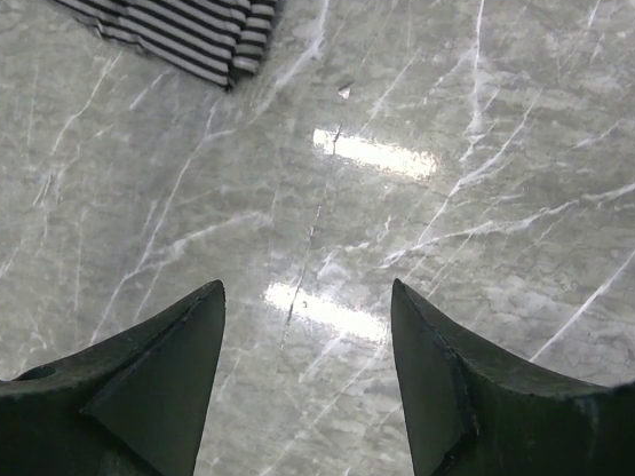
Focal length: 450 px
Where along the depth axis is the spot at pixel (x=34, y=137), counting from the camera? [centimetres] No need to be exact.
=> 44 cm
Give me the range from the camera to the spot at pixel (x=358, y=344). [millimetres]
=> 327 mm
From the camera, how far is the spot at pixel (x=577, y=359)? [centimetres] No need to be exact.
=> 28 cm
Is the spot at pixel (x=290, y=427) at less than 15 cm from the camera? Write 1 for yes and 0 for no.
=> 0
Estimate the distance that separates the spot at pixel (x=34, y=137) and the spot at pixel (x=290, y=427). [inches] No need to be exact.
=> 14 in
